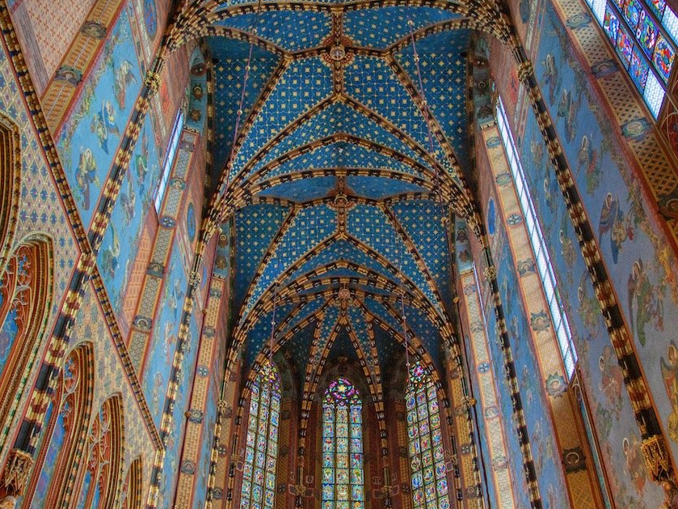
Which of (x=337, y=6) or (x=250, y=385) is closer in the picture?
(x=337, y=6)

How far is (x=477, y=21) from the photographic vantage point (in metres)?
16.0

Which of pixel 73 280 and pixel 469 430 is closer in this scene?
pixel 73 280

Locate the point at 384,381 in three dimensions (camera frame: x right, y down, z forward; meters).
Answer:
(1.59, 4.46, 26.38)

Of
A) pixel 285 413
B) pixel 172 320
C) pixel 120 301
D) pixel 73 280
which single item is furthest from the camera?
pixel 285 413

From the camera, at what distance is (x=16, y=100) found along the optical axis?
352 inches

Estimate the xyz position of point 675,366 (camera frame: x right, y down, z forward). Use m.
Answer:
(3.64, 1.20, 8.08)

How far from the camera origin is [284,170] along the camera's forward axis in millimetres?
20519

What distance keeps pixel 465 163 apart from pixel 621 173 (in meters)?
10.2

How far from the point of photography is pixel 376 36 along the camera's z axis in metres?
18.5

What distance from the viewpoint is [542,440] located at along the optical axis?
13.9 meters

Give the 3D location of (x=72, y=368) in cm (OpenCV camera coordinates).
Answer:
(-394, 168, 1107)

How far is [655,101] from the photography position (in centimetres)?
934

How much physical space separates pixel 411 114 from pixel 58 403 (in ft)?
40.3

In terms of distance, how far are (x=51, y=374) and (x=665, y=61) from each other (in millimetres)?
8595

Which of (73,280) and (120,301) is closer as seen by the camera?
(73,280)

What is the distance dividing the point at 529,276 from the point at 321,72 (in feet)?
25.7

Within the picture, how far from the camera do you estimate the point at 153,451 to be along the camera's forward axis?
593 inches

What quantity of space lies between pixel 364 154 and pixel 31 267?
489 inches

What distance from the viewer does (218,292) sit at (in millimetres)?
21071

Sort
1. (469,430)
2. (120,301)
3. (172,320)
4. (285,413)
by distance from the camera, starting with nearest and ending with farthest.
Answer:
(120,301) < (172,320) < (469,430) < (285,413)

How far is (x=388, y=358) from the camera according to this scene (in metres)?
26.8

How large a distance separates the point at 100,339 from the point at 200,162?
7.71 m
